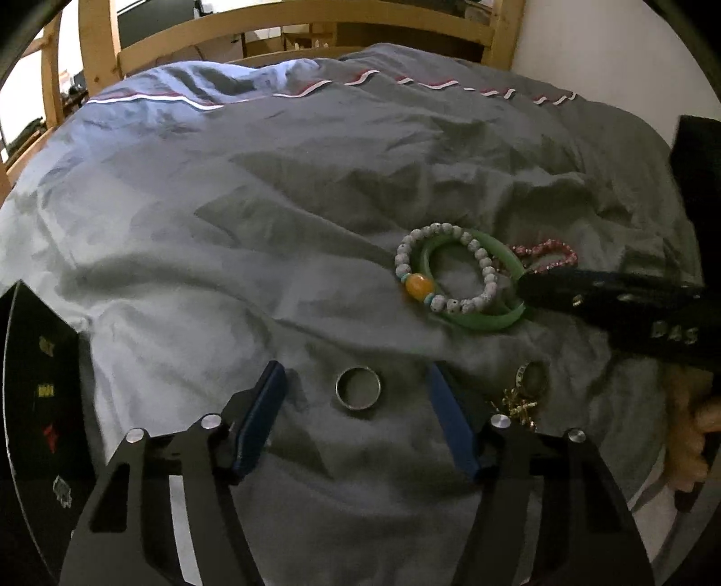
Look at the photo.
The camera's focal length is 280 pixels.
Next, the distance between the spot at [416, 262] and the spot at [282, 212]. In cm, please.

about 8.5cm

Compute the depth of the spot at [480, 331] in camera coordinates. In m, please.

about 0.139m

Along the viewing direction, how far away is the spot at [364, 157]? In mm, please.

about 179mm

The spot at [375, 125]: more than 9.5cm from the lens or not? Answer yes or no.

yes

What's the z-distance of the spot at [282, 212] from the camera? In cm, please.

about 15.8cm

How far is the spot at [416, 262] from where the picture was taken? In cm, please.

about 15.8cm

